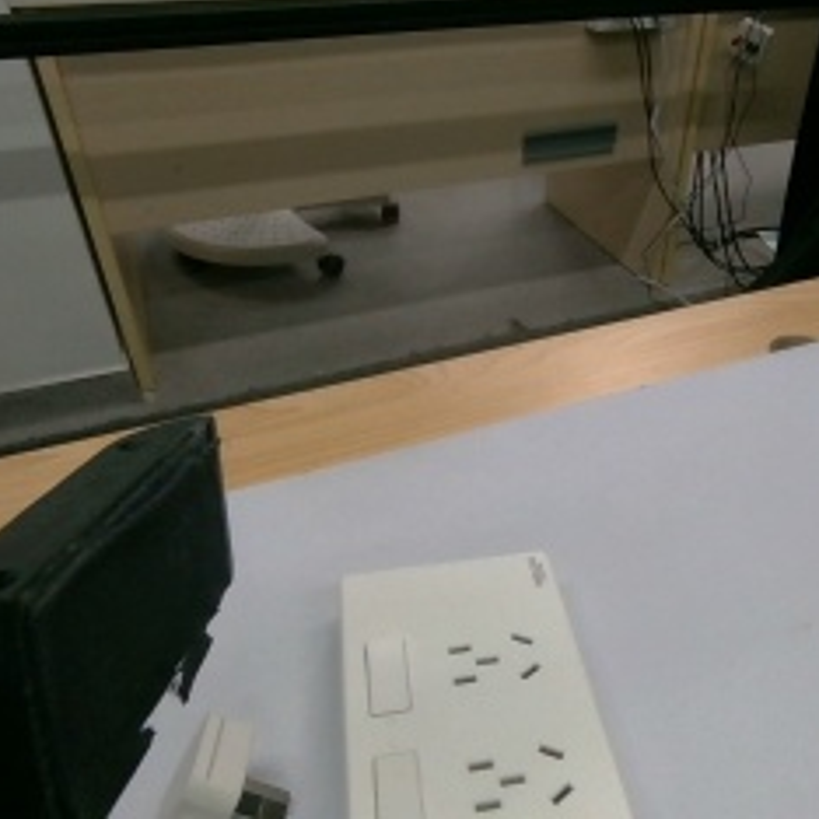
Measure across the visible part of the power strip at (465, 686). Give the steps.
Real size ≈ 8.7 cm
Opposite edges: (341, 686), (589, 686)
Apparent size = 589 − 341 = 248 px
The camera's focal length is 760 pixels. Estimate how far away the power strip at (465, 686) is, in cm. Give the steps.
Depth = focal length × real size ÷ apparent size = 760 × 8.7 ÷ 248 = 26.7 cm
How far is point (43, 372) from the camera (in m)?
1.35
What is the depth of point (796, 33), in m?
1.57
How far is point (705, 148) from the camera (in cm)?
166.0
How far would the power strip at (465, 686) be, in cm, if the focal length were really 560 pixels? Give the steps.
Depth = focal length × real size ÷ apparent size = 560 × 8.7 ÷ 248 = 19.6 cm
